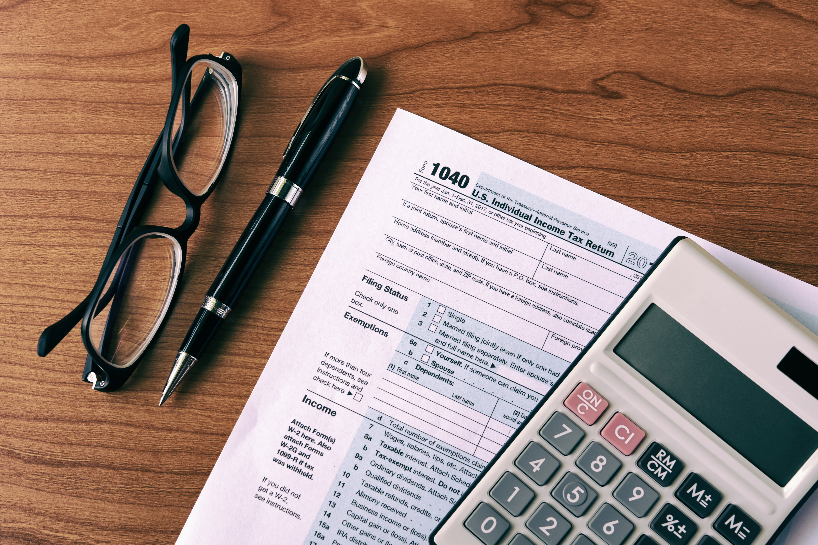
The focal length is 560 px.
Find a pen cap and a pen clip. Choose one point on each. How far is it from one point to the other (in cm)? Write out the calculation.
Pen cap: pixel (321, 122), depth ≈ 20.1 cm
Pen clip: pixel (311, 109), depth ≈ 20.3 cm
Difference in the image plane ≈ 0.7 cm
Depth difference = 20.3 - 20.1 = 0.2 cm
Distance = √(difference in the image plane² + depth difference²) = √(0.7² + 0.2²) = 0.7 cm
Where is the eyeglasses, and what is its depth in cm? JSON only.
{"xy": [157, 248], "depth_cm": 20.9}
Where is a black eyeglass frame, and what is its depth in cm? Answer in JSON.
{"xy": [136, 213], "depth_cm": 21.3}
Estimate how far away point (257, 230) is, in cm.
20.0
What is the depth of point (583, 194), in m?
0.200
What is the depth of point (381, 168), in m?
0.206
